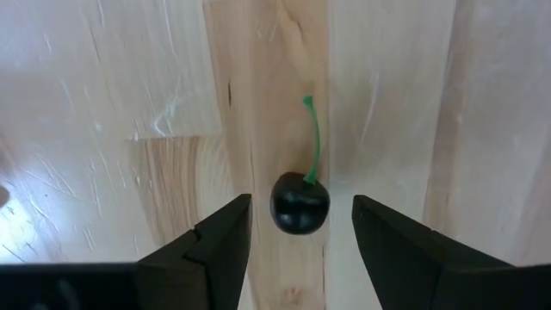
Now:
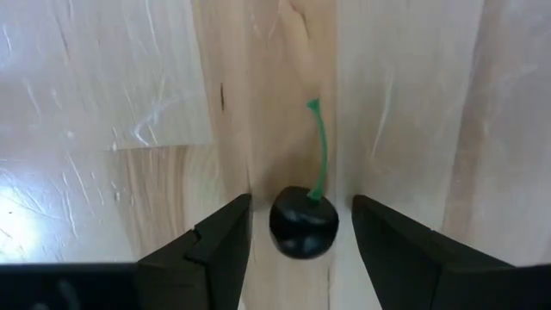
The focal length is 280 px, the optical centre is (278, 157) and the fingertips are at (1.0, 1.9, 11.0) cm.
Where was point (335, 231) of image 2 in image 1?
[327, 209]
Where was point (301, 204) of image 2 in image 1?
[298, 187]
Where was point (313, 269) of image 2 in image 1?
[309, 244]
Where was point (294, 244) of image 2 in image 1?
[291, 222]
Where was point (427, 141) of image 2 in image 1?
[409, 132]
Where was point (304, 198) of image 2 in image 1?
[300, 182]
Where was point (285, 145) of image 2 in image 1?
[284, 135]
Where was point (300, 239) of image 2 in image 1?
[296, 217]
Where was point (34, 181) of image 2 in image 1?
[66, 167]
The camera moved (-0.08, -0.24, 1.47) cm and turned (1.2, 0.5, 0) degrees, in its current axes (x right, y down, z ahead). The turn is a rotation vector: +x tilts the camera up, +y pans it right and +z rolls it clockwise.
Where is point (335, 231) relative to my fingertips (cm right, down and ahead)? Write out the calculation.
In image 1: (327, 209)
Lens distortion: small
Without the rotation = (327, 209) rotated by (-1.2, -0.5, 0) degrees = (325, 215)
Disparity in y = 215 - 231 = -16 px
Pixels from centre = 215 - 157 = 58 px
Depth = (focal length · move down - pixels from centre · move ahead) / disparity = (280 · (-0.24) - 58 · 1.47) / (-16) = (-67.2 - 85.26) / (-16) = -152.46 / (-16) = 9.5 cm
Right of the camera = (x - centre x) · depth / focal length = (335 - 278) · 9.5 / 280 = 1.9 cm
Down from the camera = (y - centre y) · depth / focal length = (231 - 157) · 9.5 / 280 = 2.5 cm
Offset = (right, down, depth) - fingertips = (1.9, 2.5, 9.5) - (1.0, 1.9, 11.0) = (0.9, 0.6, -1.5) cm
Between the fingers? yes
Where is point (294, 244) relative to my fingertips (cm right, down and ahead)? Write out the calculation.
In image 1: (291, 222)
Lens distortion: small
Without the rotation = (291, 222) rotated by (-1.2, -0.5, 0) degrees = (289, 228)
Disparity in y = 228 - 244 = -16 px
Pixels from centre = 228 - 157 = 71 px
Depth = (focal length · move down - pixels from centre · move ahead) / disparity = (280 · (-0.24) - 71 · 1.47) / (-16) = (-67.2 - 104.37) / (-16) = -171.57 / (-16) = 10.7 cm
Right of the camera = (x - centre x) · depth / focal length = (294 - 278) · 10.7 / 280 = 0.6 cm
Down from the camera = (y - centre y) · depth / focal length = (244 - 157) · 10.7 / 280 = 3.3 cm
Offset = (right, down, depth) - fingertips = (0.6, 3.3, 10.7) - (1.0, 1.9, 11.0) = (-0.4, 1.4, -0.3) cm
Between the fingers? maybe
